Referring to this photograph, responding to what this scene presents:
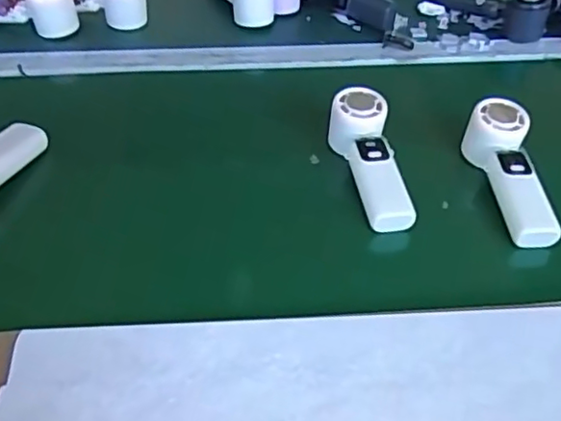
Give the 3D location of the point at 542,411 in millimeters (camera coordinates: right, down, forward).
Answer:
(184, 141, 440)

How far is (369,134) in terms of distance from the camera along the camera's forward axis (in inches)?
24.89

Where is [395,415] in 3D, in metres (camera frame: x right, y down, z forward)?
(0.079, 0.141, 0.431)

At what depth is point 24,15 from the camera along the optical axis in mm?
795

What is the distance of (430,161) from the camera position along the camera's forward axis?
3.175 feet

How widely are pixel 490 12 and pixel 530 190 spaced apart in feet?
1.231

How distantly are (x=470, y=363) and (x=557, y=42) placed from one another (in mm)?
571

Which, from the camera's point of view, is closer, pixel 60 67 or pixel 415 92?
pixel 60 67

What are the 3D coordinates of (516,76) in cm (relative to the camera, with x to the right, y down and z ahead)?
(35.1, -19.9, 93.1)

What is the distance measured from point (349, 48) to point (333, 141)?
20.7 centimetres

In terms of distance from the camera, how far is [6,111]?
79.7cm

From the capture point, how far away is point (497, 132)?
0.625m

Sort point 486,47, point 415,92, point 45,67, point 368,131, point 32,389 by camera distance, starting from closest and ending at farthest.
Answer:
point 32,389 → point 368,131 → point 45,67 → point 486,47 → point 415,92

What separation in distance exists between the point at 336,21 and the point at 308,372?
585 mm

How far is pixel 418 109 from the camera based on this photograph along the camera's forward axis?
37.60 inches

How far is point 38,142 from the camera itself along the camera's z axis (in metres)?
0.631

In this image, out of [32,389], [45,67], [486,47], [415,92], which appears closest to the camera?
[32,389]

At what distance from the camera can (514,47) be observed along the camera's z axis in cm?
84.2

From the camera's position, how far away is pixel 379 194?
1.925ft

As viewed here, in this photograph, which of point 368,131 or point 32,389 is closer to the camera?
point 32,389

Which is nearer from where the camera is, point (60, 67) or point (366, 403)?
point (366, 403)

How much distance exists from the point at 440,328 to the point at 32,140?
43.1 cm

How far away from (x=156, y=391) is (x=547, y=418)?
273 mm
